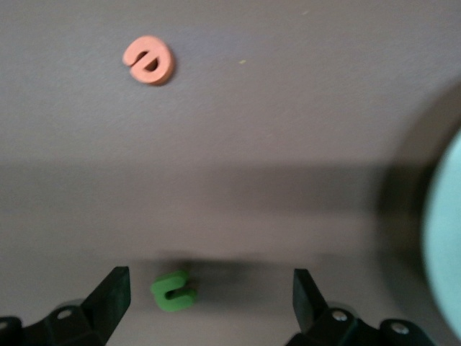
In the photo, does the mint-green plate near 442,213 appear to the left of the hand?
no
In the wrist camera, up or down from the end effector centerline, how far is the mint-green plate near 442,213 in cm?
up 4.0 centimeters
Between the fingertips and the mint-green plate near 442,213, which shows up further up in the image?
the mint-green plate near 442,213
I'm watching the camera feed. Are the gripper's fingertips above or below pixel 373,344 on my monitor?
above
